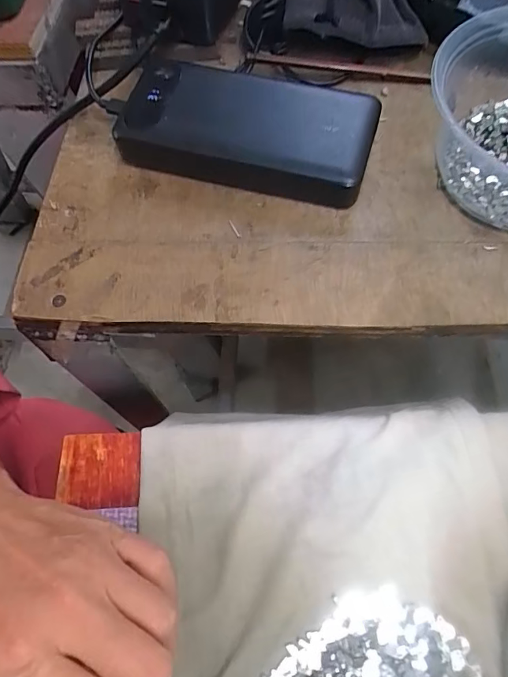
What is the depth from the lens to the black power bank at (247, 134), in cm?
27.8
